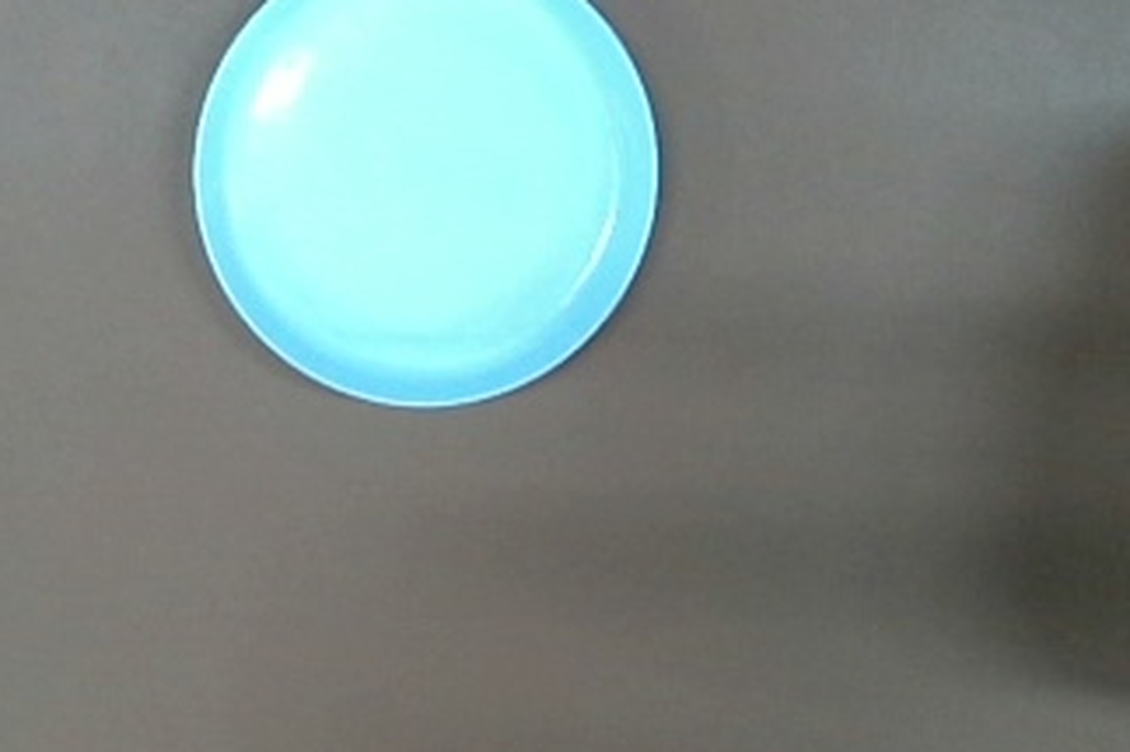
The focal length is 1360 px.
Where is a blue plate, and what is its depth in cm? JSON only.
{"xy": [425, 145], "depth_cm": 55.5}
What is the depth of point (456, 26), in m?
0.55
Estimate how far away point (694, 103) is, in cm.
55.5
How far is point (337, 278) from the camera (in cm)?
56.6
